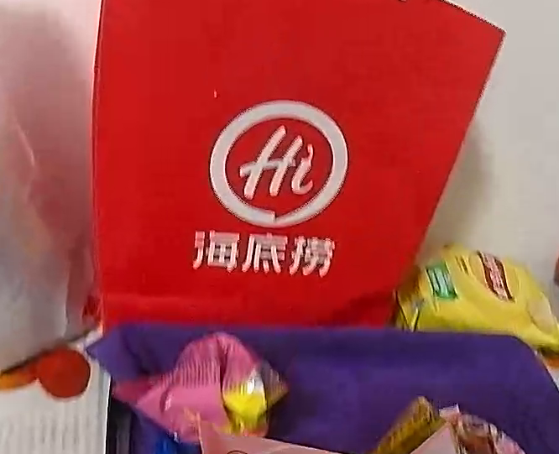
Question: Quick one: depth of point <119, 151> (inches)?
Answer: Approx. 11.5 in

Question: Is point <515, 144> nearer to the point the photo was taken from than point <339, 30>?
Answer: No

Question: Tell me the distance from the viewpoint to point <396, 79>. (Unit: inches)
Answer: Approx. 11.5 in

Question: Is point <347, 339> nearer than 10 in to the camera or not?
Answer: No

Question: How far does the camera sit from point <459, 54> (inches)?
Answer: Approx. 11.2 in

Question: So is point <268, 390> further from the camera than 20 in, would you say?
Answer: No

